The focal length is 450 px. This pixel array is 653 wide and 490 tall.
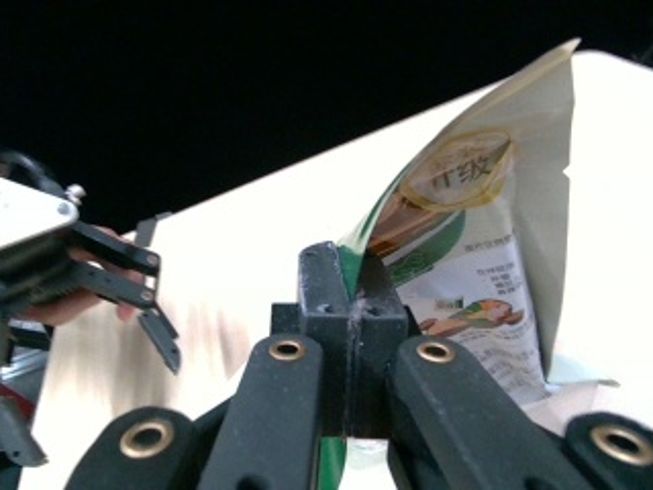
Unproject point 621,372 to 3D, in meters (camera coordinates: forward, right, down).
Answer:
(0.250, 0.157, 0.069)

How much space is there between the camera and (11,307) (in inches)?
9.01

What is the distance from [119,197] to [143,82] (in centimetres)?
27.9

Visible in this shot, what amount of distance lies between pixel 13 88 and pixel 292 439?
1046mm

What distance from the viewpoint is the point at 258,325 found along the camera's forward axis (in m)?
0.33

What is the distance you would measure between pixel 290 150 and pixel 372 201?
2.158 ft

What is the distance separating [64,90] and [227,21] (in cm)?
35.4

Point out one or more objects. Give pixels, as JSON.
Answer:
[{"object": "green-and-white printed foil snack pouch", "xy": [472, 254]}]

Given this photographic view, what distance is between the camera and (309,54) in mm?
907

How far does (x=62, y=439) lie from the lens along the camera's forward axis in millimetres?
293

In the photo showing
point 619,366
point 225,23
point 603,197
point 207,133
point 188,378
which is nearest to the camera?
point 619,366

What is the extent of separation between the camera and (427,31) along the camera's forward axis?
959 millimetres

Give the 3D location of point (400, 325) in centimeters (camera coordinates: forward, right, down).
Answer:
(7.9, 1.3, 1.4)

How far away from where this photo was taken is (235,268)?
38.0 centimetres

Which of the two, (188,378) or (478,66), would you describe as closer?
(188,378)

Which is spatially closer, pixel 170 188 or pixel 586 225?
pixel 586 225

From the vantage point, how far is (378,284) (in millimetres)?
92

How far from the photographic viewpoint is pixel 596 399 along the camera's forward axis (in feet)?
0.81
